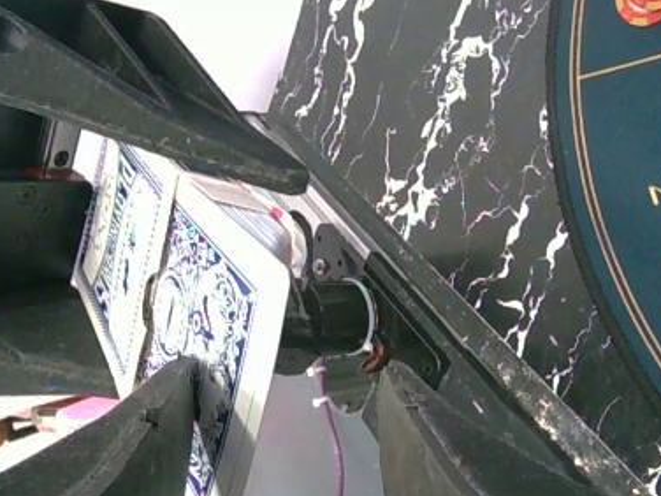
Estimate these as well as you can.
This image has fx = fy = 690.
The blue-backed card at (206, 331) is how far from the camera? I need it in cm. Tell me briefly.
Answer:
The distance between the lens and the blue-backed card at (206, 331) is 14.3cm.
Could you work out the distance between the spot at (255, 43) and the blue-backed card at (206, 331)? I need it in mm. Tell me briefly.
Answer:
The estimated distance from the blue-backed card at (206, 331) to the spot at (255, 43) is 641mm.
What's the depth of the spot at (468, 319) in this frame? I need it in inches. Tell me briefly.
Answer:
The estimated depth of the spot at (468, 319) from the camera is 19.4in.
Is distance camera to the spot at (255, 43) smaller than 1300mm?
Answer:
Yes
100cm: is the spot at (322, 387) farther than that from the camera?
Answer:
No
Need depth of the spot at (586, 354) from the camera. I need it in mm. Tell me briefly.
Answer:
The estimated depth of the spot at (586, 354) from the camera is 412mm.
